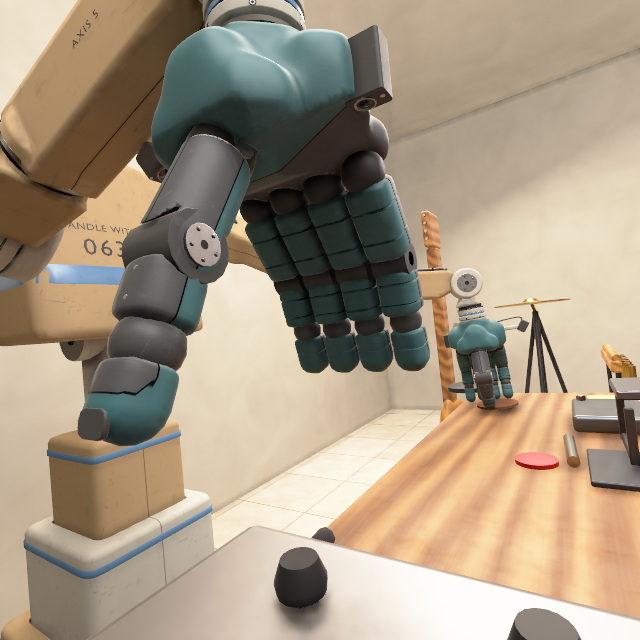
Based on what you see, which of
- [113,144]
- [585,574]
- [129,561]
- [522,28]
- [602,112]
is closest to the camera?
[113,144]

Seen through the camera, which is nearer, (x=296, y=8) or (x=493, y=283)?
(x=296, y=8)

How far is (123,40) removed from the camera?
23.6 cm

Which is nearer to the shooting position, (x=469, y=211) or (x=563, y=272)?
(x=563, y=272)

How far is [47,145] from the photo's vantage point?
26.7 centimetres

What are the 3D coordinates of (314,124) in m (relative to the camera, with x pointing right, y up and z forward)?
(-0.003, 0.099, 0.197)

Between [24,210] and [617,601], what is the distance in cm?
54.0

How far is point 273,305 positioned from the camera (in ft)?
9.28

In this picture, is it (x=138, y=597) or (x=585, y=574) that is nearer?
(x=585, y=574)

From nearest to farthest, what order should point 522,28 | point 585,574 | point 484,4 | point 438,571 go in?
1. point 438,571
2. point 585,574
3. point 484,4
4. point 522,28

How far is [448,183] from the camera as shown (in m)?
4.00

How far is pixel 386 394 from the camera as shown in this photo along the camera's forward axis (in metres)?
4.33

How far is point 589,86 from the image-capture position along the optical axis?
3340mm

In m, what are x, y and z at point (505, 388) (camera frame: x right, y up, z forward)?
(0.447, -0.165, 0.931)

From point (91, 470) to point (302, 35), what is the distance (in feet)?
2.39

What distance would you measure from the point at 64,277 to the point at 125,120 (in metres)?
0.47

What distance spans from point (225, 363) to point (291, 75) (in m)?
2.31

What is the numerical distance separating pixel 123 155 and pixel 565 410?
0.91m

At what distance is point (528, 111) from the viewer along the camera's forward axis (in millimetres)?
3593

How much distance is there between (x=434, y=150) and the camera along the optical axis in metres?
4.07

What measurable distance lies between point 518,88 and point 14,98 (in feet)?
14.21

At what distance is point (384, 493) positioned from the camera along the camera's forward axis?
1.669 feet

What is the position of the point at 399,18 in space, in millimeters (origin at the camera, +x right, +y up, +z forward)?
(534, 2026, 2595)
